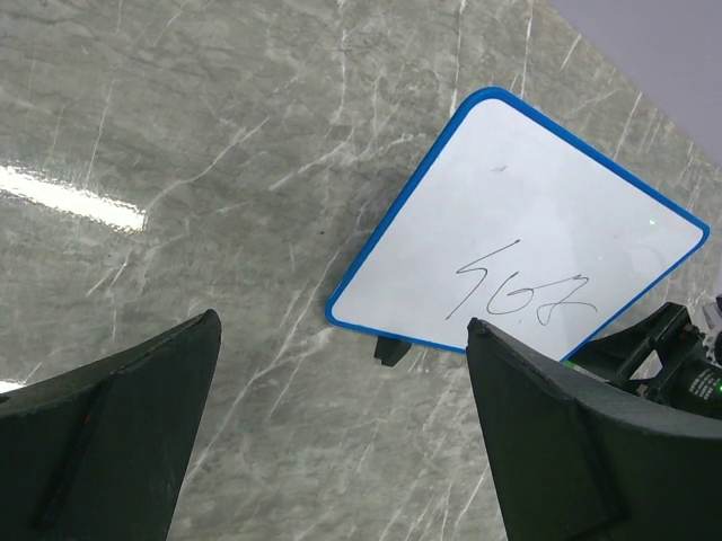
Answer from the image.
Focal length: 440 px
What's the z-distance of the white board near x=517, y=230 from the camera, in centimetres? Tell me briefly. 33.6 centimetres from the camera.
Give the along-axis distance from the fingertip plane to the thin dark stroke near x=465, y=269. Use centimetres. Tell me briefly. Approx. 14.6 centimetres.
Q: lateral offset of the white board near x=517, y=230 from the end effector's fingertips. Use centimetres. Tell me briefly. Probably 12.4 centimetres to the right.
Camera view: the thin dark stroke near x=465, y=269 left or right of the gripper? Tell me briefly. Should be right.
